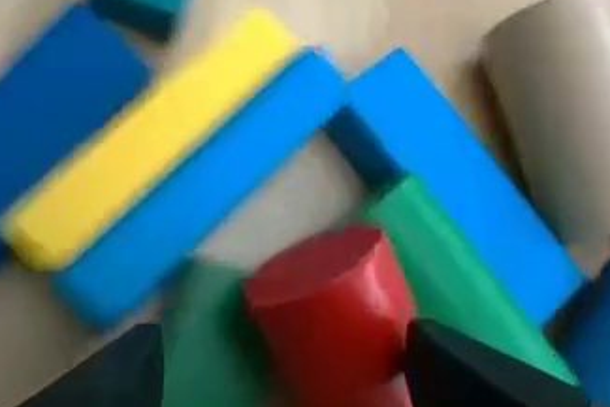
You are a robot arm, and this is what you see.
If a gripper meant to grasp the leftmost of the red cylinder at column 326, row 293 or the yellow bar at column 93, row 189 in the image slipped onto the other one, which did it end up grasping?
(a) the red cylinder
(b) the yellow bar
Answer: (a)
If this photo were flipped top-to-bottom, which side of the red cylinder at column 326, row 293 would the yellow bar be on: right or left?
(a) right
(b) left
Answer: (b)
